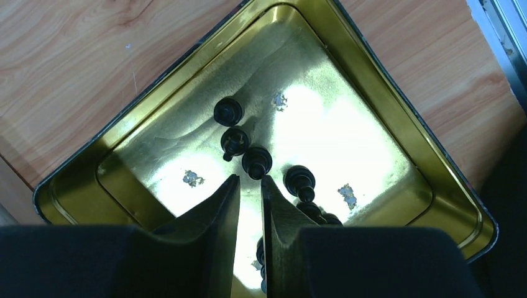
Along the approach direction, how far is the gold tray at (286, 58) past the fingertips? 6.7 cm
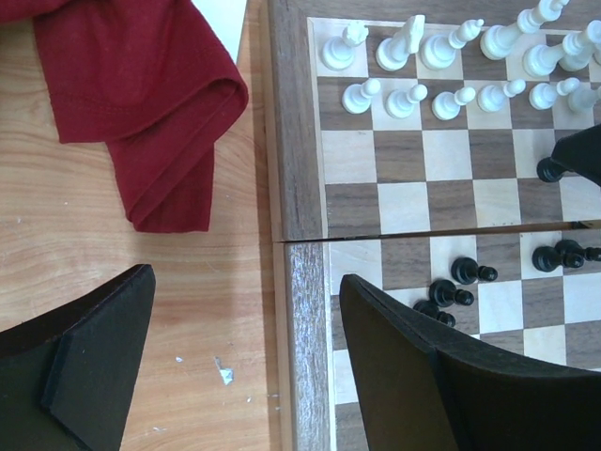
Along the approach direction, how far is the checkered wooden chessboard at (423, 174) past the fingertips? 9.2 cm
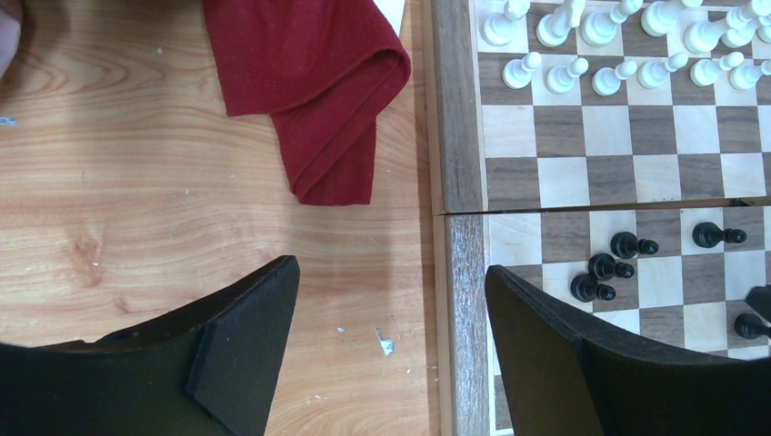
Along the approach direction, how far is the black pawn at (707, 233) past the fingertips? 6.5 cm
